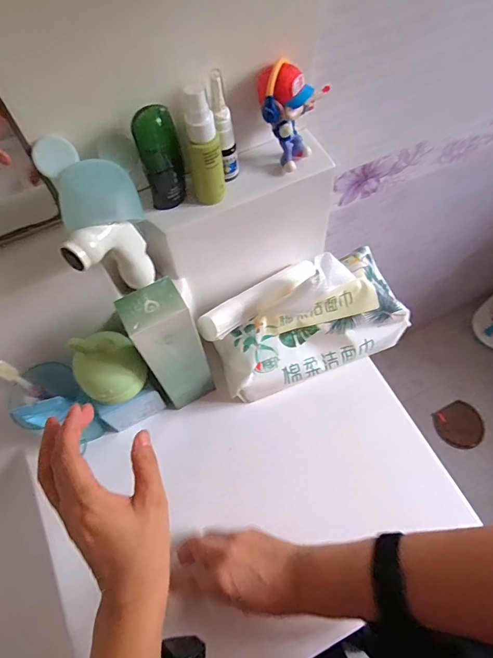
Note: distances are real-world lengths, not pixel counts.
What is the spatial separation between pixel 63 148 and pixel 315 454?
422 millimetres

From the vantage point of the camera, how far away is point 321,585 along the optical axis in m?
0.35

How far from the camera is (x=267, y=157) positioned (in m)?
0.41

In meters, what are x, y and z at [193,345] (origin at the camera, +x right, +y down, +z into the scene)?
(-0.051, 0.016, 0.398)

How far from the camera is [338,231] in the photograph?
0.64 metres

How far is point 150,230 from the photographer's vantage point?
0.38 meters

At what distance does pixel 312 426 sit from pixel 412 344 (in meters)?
0.90

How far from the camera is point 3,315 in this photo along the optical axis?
1.287 ft

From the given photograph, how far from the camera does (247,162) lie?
1.363 ft

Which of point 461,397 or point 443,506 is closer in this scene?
point 443,506

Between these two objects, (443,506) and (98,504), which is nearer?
(98,504)

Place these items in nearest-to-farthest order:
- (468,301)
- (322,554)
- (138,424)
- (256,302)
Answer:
(322,554) → (256,302) → (138,424) → (468,301)

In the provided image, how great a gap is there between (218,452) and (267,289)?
21.7cm

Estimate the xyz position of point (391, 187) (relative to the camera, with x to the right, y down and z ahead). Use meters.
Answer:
(0.216, -0.211, 0.618)

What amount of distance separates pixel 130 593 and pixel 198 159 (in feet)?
1.06

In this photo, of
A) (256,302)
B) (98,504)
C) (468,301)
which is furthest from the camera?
(468,301)

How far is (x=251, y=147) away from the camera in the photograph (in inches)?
16.38

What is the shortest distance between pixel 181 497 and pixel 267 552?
0.16m

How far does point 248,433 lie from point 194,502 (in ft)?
0.34

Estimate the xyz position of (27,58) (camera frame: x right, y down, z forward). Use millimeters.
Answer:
(-230, -285, 437)

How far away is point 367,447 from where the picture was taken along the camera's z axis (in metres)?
0.50

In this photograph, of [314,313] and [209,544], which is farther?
[314,313]

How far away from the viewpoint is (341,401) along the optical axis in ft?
1.71
